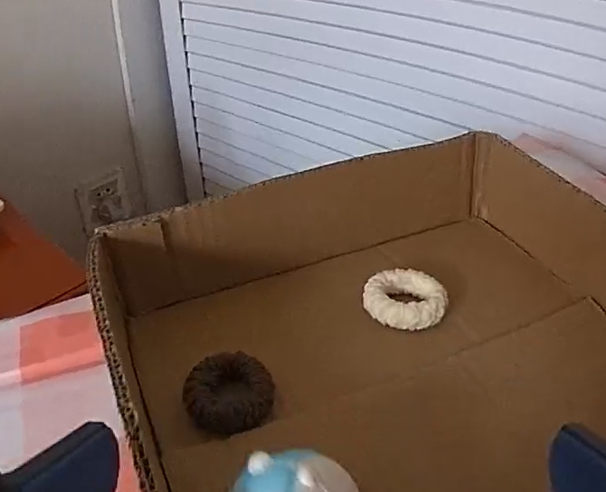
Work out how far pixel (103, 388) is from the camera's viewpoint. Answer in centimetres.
34.6

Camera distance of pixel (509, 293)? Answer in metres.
0.366

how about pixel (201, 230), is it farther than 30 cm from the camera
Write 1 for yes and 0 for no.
1

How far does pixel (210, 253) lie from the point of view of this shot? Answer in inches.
14.8

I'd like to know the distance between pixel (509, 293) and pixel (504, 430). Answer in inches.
4.0

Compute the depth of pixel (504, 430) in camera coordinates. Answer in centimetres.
28.5

